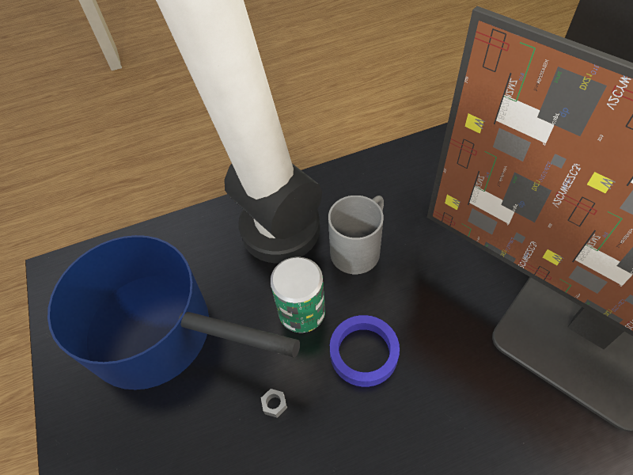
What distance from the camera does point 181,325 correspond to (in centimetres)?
67.7

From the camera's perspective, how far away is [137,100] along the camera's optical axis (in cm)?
243.5

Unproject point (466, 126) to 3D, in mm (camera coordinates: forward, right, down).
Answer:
(599, 179, -133)

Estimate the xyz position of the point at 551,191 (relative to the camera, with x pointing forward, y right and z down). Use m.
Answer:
(0.582, 0.272, -0.053)

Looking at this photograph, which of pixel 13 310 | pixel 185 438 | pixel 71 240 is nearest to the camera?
pixel 185 438

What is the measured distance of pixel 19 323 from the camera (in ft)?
5.871

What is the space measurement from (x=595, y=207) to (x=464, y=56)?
221mm

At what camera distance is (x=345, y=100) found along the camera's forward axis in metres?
2.362

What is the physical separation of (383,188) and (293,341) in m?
0.412

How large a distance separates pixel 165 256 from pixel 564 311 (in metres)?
0.619

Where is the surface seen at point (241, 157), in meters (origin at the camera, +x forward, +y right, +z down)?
(0.661, -0.099, -0.105)

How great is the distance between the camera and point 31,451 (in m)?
1.540

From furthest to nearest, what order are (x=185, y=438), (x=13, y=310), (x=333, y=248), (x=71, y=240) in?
(x=71, y=240)
(x=13, y=310)
(x=333, y=248)
(x=185, y=438)

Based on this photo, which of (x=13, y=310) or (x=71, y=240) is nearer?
(x=13, y=310)

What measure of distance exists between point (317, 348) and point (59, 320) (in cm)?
37.2

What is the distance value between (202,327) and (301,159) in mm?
1573

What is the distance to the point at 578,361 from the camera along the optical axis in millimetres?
719

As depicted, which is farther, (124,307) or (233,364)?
(124,307)

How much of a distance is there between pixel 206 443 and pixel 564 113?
601 mm

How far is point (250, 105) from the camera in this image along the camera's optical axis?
0.585 m

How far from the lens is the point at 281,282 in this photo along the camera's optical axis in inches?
27.63

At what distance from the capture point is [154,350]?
0.657 m
